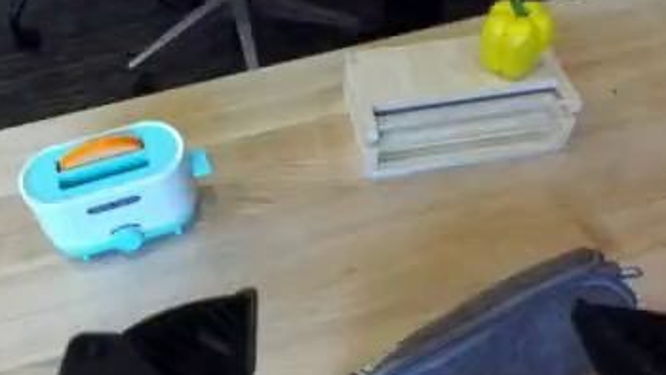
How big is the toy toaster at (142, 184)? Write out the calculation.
Actual span ≈ 14.4 cm
Opposite edges: (35, 214), (207, 166)
Span in the image = √((207 - 35)² + (214 - 166)²) = 179 px
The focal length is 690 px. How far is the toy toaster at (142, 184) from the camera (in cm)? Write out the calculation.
Distance from the camera = focal length · actual span / span in the image = 690 · 14.4 / 179 = 55.5 cm
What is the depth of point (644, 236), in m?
0.584
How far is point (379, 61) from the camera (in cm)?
64.2
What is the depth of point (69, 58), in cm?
193.7
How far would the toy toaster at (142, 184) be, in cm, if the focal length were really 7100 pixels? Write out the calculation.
Distance from the camera = focal length · actual span / span in the image = 7100 · 14.4 / 179 = 571.2 cm
